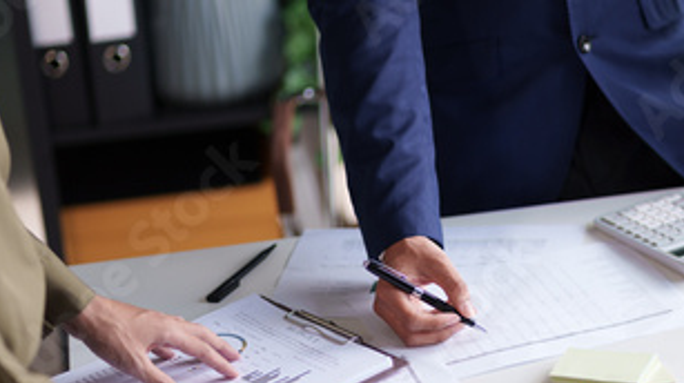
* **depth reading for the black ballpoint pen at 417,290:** 1.63 m
